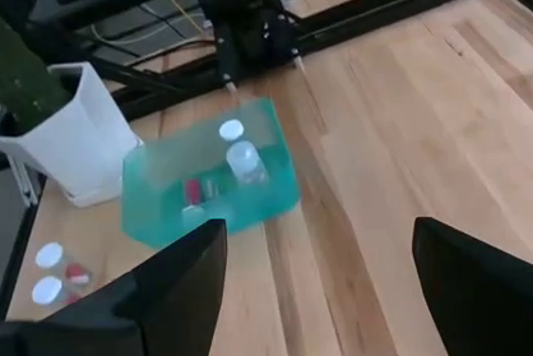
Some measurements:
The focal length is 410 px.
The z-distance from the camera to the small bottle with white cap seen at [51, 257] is 42 cm.
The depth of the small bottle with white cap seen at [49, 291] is 39 cm.
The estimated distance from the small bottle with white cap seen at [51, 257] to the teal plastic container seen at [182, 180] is 16 cm.
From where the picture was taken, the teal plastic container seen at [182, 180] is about 51 cm away.
